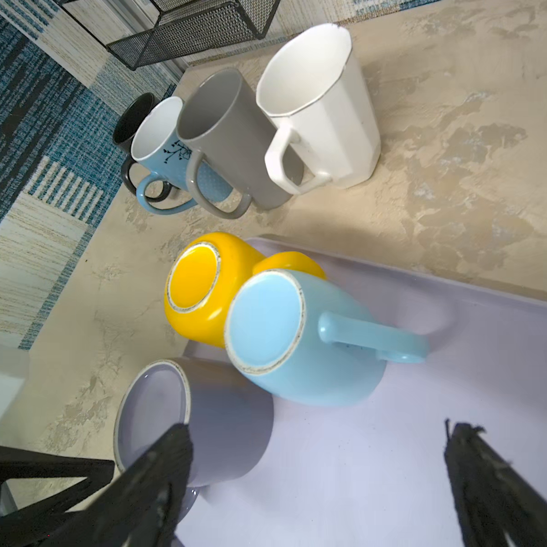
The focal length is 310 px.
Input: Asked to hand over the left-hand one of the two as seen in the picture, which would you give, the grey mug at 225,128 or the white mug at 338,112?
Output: The grey mug.
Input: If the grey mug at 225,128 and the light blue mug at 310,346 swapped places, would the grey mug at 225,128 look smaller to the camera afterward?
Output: No.
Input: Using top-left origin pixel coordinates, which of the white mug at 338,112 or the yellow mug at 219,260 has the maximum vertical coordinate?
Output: The yellow mug.
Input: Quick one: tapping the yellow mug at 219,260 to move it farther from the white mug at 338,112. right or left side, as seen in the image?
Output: Right.
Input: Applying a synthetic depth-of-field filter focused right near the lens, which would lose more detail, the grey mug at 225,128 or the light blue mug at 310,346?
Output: The grey mug.
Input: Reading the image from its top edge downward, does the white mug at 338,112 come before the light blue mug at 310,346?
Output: Yes.
